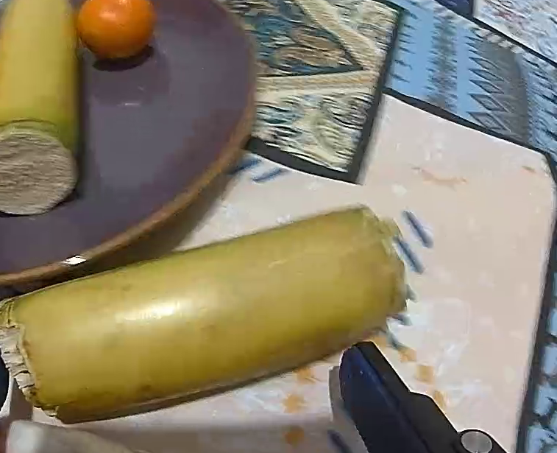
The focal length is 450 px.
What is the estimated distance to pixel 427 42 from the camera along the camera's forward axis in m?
0.256

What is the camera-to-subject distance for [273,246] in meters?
0.116

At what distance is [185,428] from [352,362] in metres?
0.048

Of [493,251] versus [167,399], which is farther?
[493,251]

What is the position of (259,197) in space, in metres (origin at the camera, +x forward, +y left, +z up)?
(0.156, 0.007, 0.010)

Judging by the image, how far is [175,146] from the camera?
15.4cm

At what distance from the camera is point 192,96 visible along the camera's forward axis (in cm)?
16.8

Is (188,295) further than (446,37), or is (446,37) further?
(446,37)

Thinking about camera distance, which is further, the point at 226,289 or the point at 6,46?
the point at 6,46

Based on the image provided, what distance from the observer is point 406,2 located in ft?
0.918

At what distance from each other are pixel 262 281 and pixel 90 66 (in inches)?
5.28

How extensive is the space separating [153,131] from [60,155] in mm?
42

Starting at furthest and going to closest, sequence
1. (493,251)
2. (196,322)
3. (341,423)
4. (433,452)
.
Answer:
(493,251) > (341,423) > (196,322) > (433,452)

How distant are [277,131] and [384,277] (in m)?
0.083

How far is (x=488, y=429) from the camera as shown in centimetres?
13.1

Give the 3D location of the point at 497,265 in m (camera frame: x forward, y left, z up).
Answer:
(0.162, -0.086, -0.014)

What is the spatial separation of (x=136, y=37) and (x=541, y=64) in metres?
0.279

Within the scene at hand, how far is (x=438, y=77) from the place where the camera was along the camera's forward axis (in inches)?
9.16

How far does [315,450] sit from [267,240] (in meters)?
0.061

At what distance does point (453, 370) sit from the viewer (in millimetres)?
139

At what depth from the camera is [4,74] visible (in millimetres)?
131

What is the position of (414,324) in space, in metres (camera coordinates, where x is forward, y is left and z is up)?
(0.144, -0.046, -0.031)

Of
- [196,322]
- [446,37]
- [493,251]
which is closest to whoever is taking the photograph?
[196,322]
